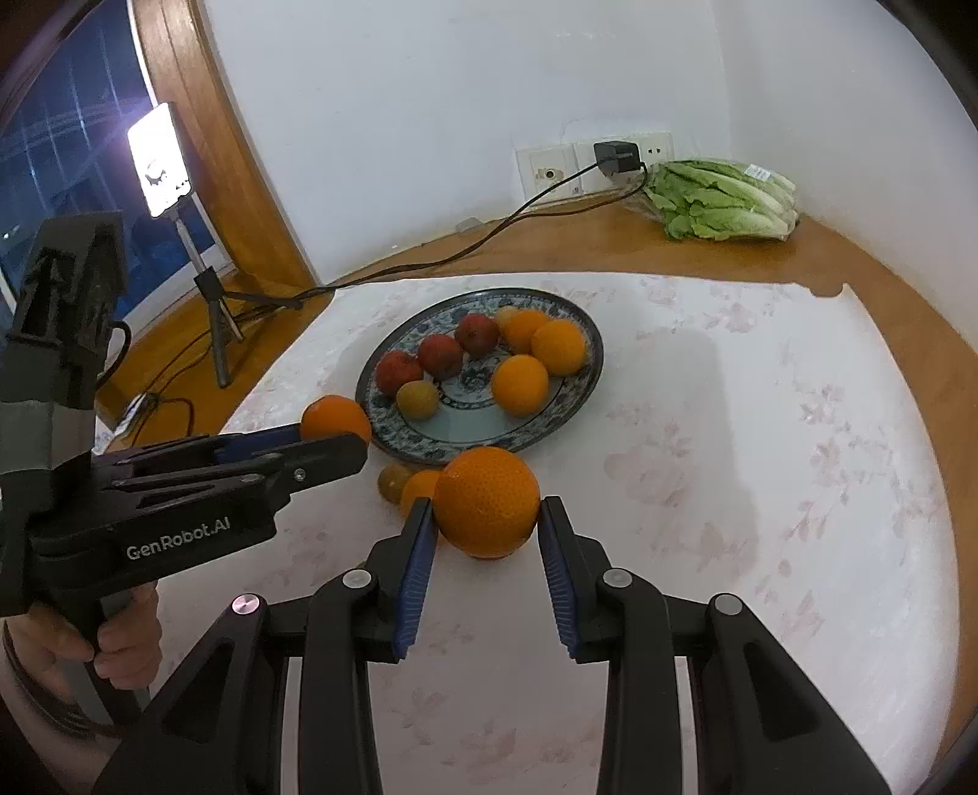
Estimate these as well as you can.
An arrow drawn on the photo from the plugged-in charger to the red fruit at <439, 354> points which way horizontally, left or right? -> left
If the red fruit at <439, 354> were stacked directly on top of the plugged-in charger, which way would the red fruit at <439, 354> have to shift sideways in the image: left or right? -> right
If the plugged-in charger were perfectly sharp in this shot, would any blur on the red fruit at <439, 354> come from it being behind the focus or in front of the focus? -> in front of the focus
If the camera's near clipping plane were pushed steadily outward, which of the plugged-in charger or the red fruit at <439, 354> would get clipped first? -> the red fruit
